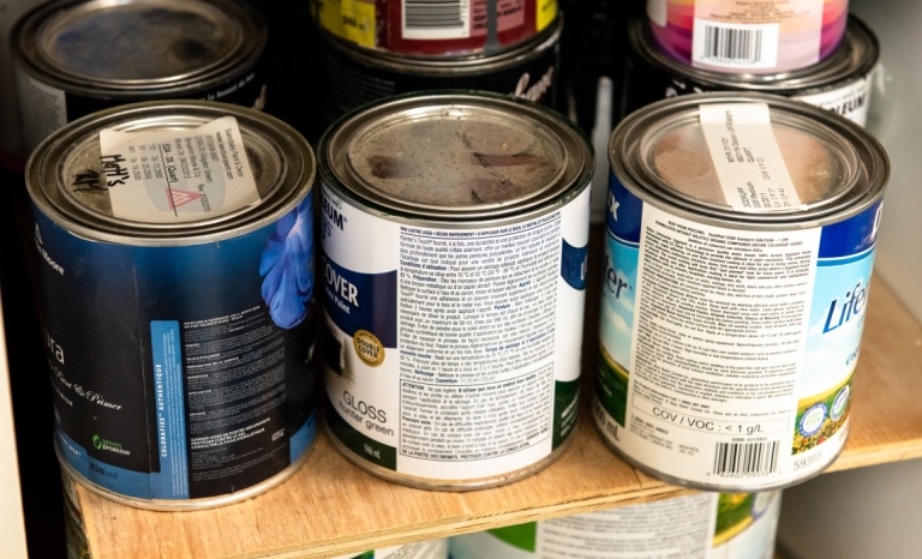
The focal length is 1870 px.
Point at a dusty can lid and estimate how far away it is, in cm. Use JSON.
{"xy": [88, 170], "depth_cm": 70.1}
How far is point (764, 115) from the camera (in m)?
0.753
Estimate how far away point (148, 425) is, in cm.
69.8
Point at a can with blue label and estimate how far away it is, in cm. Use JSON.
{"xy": [178, 299], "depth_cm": 66.8}
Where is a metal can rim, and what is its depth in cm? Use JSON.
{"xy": [172, 233], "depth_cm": 66.0}
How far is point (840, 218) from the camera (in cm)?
68.2
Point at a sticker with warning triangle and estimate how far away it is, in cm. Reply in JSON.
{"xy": [177, 173], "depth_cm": 70.0}
